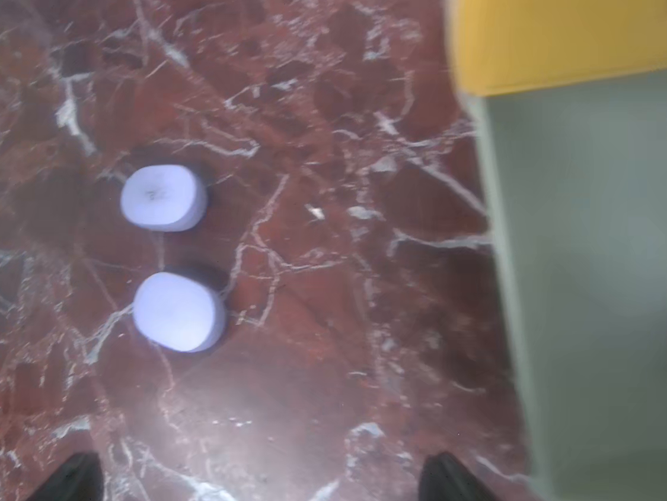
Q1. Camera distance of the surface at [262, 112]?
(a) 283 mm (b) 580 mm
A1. (a) 283 mm

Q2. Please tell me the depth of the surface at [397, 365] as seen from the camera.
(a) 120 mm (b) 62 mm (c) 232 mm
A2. (c) 232 mm

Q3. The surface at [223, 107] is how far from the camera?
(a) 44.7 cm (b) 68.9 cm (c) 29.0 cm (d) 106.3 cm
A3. (c) 29.0 cm

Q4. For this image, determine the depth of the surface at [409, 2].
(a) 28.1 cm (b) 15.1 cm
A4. (a) 28.1 cm

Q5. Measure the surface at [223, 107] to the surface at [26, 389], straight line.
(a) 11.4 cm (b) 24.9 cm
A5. (b) 24.9 cm

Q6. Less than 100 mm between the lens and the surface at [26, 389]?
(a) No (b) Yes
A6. (a) No

